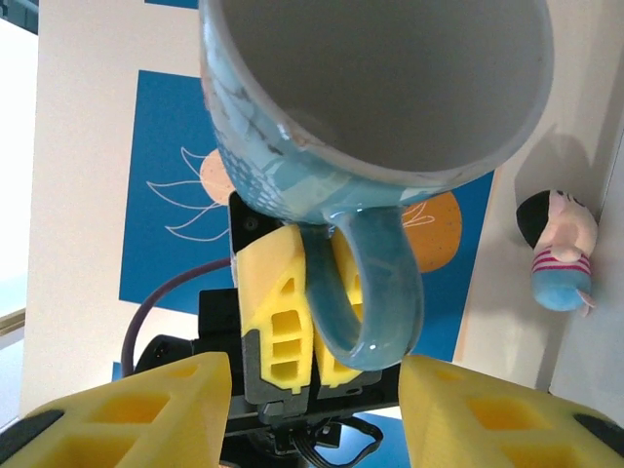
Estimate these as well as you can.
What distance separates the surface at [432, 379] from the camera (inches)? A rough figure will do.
approx. 3 in
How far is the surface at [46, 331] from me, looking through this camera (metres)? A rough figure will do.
approx. 0.73 m
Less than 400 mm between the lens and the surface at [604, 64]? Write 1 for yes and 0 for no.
0
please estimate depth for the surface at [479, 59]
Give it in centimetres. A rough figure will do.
approx. 10 cm
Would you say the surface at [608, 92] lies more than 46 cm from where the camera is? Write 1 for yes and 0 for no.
1
